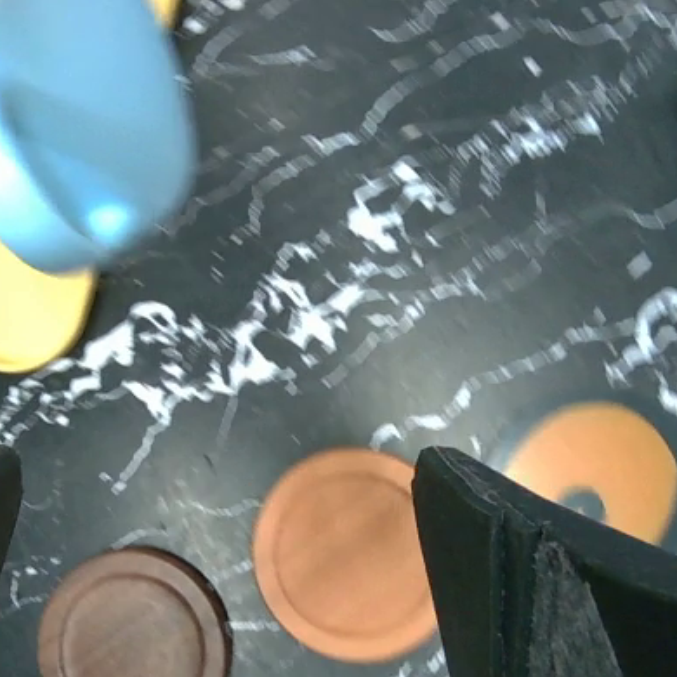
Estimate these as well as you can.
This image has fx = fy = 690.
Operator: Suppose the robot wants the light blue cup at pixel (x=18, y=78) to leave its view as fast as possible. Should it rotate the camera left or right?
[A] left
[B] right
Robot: [B] right
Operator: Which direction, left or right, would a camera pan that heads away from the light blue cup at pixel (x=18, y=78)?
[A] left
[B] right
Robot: [B] right
